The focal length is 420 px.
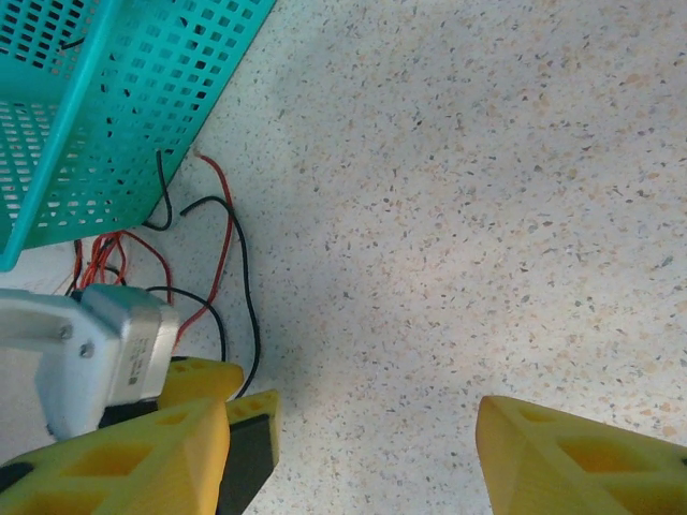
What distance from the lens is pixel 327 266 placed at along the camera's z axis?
0.253 meters

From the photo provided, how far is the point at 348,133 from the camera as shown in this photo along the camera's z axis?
244mm

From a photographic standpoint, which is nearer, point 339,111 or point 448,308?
point 448,308

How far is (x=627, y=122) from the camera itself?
0.537 feet

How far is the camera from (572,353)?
6.88 inches

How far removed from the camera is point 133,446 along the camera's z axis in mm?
71

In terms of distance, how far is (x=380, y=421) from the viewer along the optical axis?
0.757 ft

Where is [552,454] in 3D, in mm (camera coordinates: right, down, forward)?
(32, 30, 65)

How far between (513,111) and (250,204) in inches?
7.05

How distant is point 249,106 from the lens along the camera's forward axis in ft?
0.968

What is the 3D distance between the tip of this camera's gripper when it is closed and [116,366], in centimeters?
11.3

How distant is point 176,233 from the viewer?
1.144 ft

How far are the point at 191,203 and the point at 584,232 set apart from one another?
0.278m

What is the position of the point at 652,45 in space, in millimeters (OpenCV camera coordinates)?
(117, -83, 159)

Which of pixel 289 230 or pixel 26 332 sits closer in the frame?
pixel 26 332

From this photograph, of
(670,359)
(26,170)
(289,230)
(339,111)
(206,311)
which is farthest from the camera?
(26,170)

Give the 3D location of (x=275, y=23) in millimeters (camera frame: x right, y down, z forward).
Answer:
(-47, -161, 281)

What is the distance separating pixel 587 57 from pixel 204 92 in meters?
0.243

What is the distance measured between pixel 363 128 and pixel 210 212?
14.5cm

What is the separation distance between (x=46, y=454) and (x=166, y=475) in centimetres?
2.0

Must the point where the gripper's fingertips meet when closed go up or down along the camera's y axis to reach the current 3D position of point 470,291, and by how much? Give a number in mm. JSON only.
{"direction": "up", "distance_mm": 21}

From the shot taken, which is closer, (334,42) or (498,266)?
(498,266)

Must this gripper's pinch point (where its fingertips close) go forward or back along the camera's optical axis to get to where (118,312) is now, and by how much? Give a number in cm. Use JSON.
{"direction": "forward", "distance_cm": 6.8}

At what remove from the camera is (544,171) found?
0.596ft

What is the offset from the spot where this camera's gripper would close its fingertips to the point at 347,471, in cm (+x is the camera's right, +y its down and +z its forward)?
(0.0, 8.8, 15.1)

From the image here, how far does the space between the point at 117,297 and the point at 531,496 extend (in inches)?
6.31

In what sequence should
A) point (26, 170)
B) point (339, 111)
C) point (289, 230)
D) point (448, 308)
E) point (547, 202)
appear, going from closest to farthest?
1. point (547, 202)
2. point (448, 308)
3. point (339, 111)
4. point (289, 230)
5. point (26, 170)
